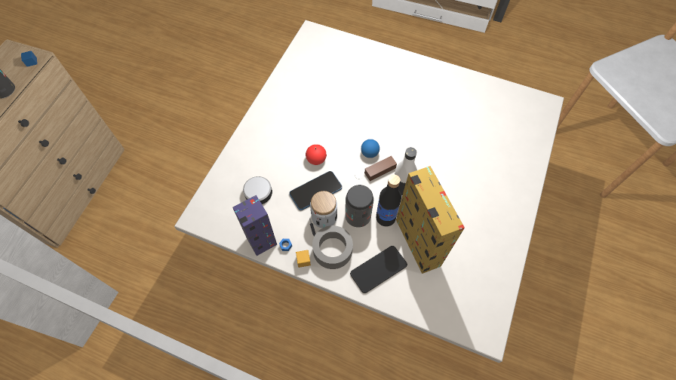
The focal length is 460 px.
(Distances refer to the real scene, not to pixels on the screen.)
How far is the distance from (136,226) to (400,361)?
4.120 ft

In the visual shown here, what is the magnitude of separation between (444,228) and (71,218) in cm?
167.1

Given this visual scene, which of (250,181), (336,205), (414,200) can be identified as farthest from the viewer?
(250,181)

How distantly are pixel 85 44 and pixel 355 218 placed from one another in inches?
82.13

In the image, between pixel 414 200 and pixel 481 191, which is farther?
pixel 481 191

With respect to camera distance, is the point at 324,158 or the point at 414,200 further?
the point at 324,158

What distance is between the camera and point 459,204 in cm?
140.1

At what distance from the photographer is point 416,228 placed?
121.0cm

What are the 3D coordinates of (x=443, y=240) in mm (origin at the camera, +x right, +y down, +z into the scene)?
(248, 118, 1084)

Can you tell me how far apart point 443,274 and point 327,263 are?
1.077 ft

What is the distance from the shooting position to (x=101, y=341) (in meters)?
1.791

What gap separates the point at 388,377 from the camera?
1732 millimetres

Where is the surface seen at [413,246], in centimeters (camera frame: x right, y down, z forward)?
(21.2, 15.7, 128.7)

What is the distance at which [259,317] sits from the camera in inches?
72.27

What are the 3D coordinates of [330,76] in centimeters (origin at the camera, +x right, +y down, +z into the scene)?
(-2.8, -40.5, 164.0)

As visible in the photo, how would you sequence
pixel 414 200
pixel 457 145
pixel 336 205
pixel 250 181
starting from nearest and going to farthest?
pixel 414 200 → pixel 336 205 → pixel 250 181 → pixel 457 145

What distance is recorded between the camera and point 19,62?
163.1 cm

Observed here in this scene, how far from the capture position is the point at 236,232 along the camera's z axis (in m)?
1.356

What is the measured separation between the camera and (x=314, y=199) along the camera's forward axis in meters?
1.293

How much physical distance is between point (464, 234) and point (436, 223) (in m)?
0.326

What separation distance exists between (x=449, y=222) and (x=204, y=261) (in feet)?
4.015

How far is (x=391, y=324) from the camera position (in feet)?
5.984
